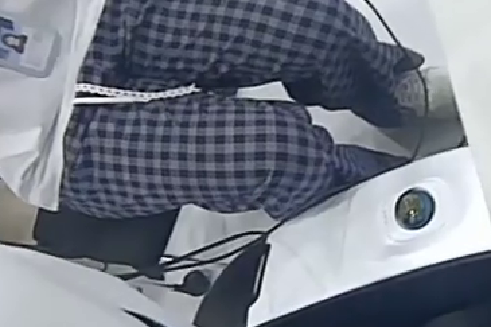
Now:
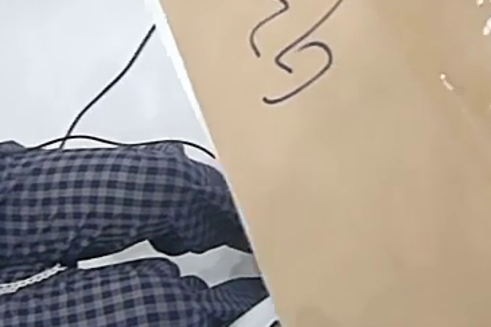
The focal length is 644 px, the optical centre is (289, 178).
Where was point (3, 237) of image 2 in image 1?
[144, 45]
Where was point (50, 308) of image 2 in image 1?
[180, 125]
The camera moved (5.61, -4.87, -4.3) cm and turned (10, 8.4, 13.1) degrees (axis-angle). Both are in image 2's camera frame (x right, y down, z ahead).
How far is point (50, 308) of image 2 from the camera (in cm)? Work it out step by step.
Same point in image 1: (180, 125)
Lens distortion: small
Without the rotation = (180, 125) rotated by (-10, -8.4, -13.1) degrees = (83, 275)
Disparity in x = 83 − 50 = 33 px
Pixels from centre = 83 − 289 = -206 px
Depth = (focal length × move right − pixels from centre × move ahead) ÷ disparity = (644 × 5.61 − (-206) × (-4.3)) ÷ 33 = (3612.84 − 885.8) ÷ 33 = 2727.04 ÷ 33 = 82.6 cm
